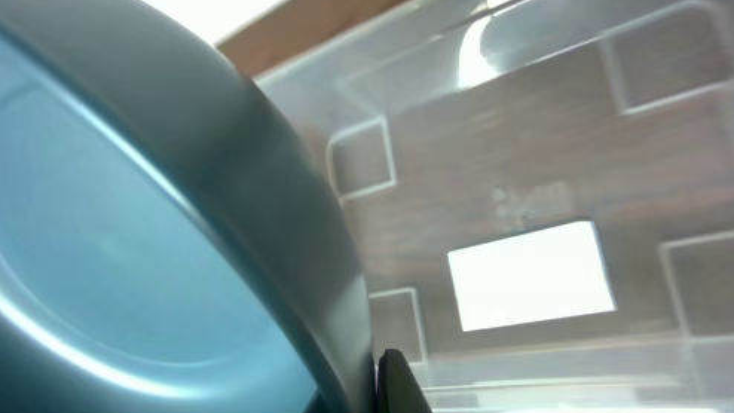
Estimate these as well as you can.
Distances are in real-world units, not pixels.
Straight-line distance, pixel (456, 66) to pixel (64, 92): 42cm.
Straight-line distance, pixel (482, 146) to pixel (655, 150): 13cm.
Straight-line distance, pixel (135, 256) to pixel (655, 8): 40cm.
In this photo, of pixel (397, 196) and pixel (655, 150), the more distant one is pixel (397, 196).
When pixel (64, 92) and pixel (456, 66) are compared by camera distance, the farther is pixel (456, 66).
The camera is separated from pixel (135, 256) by 13cm.
